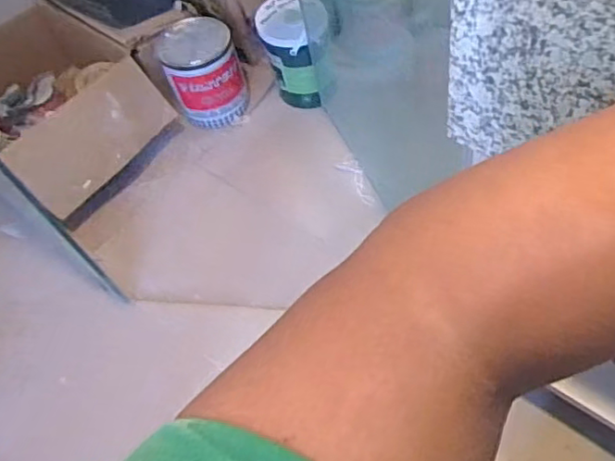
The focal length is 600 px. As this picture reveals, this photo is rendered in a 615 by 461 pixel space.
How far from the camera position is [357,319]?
0.664 feet

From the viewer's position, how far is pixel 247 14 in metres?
1.368

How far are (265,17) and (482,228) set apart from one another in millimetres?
1187

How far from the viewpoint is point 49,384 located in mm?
1241

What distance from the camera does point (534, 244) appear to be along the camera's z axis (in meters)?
0.187

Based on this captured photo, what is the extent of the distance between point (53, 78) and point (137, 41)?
0.287 metres

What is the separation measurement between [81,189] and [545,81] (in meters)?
1.110

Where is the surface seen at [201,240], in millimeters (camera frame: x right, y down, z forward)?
(-214, 10, 1332)

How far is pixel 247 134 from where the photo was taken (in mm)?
1405

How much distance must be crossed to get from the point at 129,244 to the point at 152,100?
1.016 ft

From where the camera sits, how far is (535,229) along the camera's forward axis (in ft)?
0.615

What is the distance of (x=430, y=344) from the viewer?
193 millimetres

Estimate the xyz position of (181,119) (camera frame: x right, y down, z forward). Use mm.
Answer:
(-277, -259, 1382)

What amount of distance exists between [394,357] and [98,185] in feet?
4.017

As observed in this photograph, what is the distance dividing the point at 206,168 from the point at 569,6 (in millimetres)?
1110

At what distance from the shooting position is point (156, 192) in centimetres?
136.9

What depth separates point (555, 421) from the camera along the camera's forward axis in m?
0.989

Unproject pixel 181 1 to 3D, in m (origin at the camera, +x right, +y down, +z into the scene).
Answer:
(-0.280, -0.526, 1.348)
